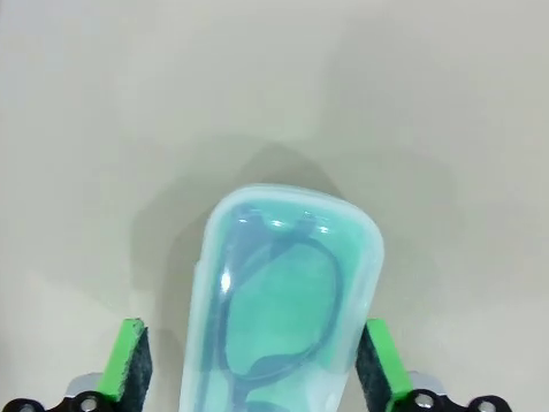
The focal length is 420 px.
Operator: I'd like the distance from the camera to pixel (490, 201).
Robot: Roughly 15.9 cm.
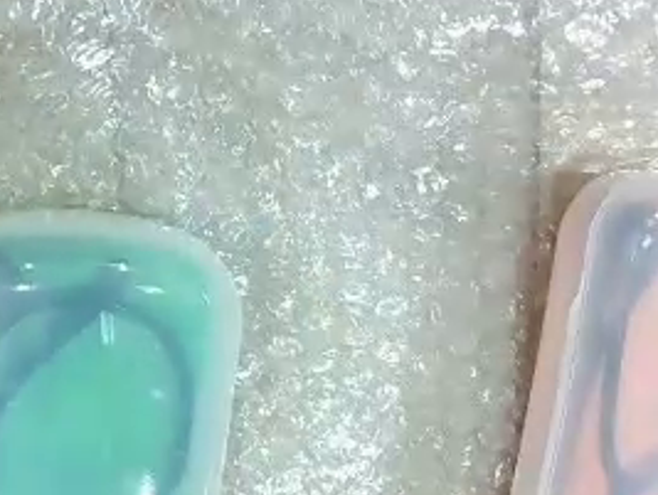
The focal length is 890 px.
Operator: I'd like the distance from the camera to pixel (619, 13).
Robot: Roughly 20.2 cm.
